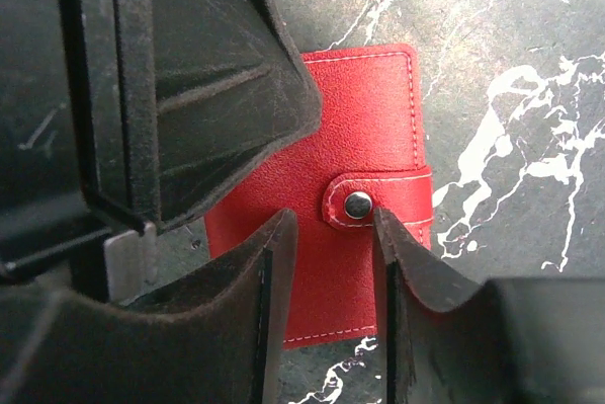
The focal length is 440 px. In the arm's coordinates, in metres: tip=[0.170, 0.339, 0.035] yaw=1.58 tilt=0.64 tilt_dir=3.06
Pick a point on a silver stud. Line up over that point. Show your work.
Silver stud: pixel (358, 200)
Going straight down, the gripper lands at: (331, 217)
Error right in the picture ≈ 0.009 m
Error up in the picture ≈ 0.006 m
Picture right, in the arm's axes = (cos(yaw), sin(yaw)) = (cos(1.58), sin(1.58)) = (-0.009, 1.000)
Picture up, in the arm's axes = (-sin(yaw), cos(yaw)) = (-1.000, -0.009)
Move = error right * picture right + error up * picture up = 0.009 * (-0.009, 1.000) + 0.006 * (-1.000, -0.009) = (-0.006, 0.009) m
Target = tip + move = (0.170, 0.339) + (-0.006, 0.009) = (0.164, 0.348) m
Distance to move = sqrt((-0.006)^2 + 0.009^2) = 0.011 m
Lined up already (within 0.02 m)? 0.011 < 0.02, so yes
